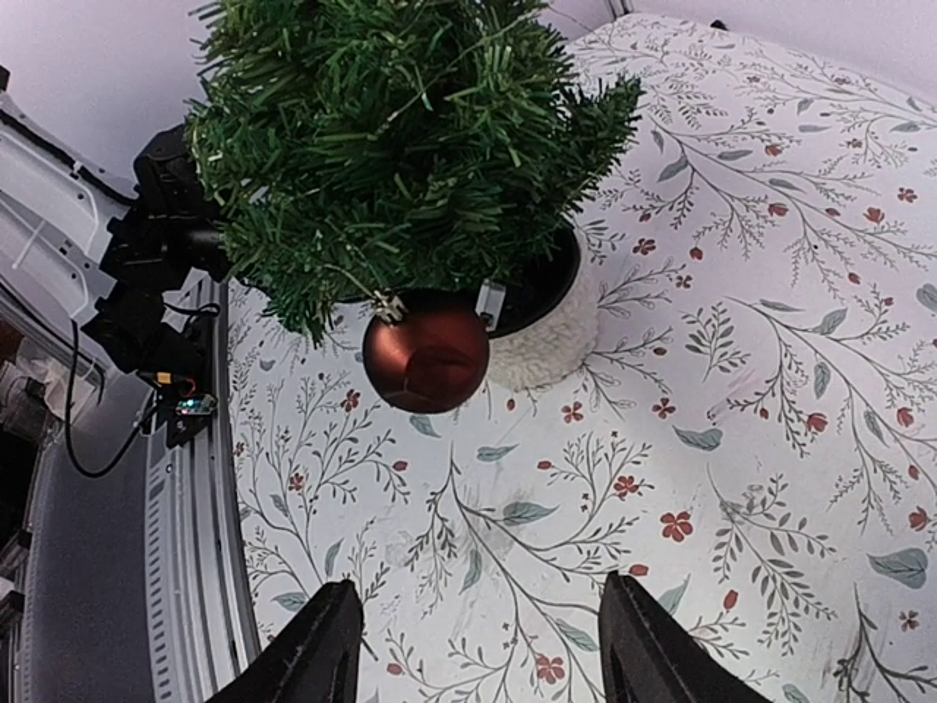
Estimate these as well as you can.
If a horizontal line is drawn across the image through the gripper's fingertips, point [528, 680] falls below it.
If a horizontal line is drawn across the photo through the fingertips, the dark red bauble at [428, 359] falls above it.
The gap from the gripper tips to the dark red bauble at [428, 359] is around 97 millimeters.
